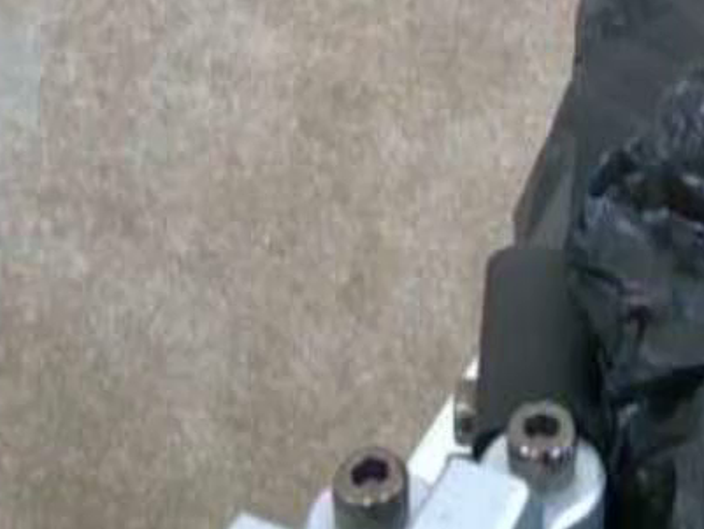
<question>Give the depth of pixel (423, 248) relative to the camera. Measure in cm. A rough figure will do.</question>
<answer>61 cm from the camera.</answer>
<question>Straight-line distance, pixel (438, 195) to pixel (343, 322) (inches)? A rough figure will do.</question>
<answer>About 4 in.</answer>
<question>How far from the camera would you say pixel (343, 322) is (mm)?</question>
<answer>Close to 580 mm.</answer>
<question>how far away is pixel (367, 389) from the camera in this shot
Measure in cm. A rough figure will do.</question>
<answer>Looks like 56 cm.</answer>
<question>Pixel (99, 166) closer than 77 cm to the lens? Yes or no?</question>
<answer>yes</answer>
